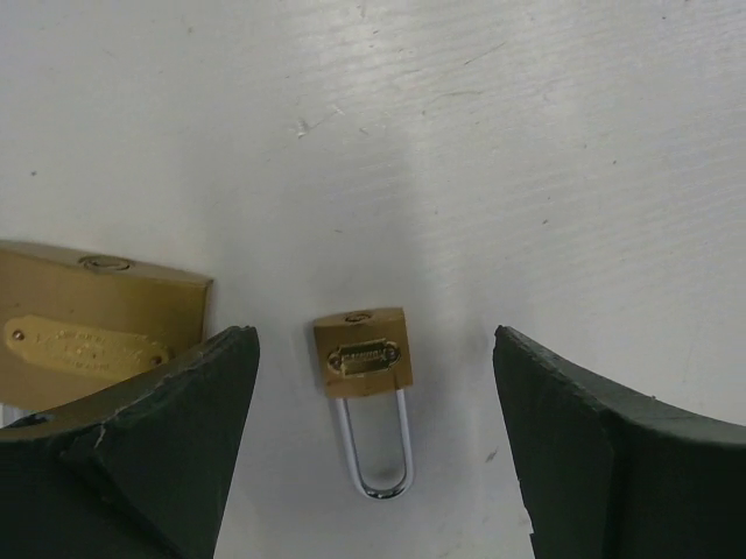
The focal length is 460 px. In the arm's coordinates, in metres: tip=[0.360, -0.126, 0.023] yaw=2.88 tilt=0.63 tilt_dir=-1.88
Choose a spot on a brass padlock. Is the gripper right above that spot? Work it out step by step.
Brass padlock: pixel (89, 320)
Spot straight below the gripper: (373, 339)
Error right in the image ≈ -0.084 m
Error up in the image ≈ 0.011 m
Image right, in the arm's axes = (cos(yaw), sin(yaw)) = (cos(2.88), sin(2.88)) = (-0.966, 0.259)
Image up, in the arm's axes = (-sin(yaw), cos(yaw)) = (-0.259, -0.966)
Move = error right × image right + error up × image up = -0.084 × (-0.966, 0.259) + 0.011 × (-0.259, -0.966) = (0.078, -0.032) m
Goal = tip + move = (0.360, -0.126) + (0.078, -0.032) = (0.438, -0.158) m
Length of the move = √(0.078² + (-0.032)²) = 0.084 m
Lined up (within 0.02 m)? 0.084 ≥ 0.02, so no
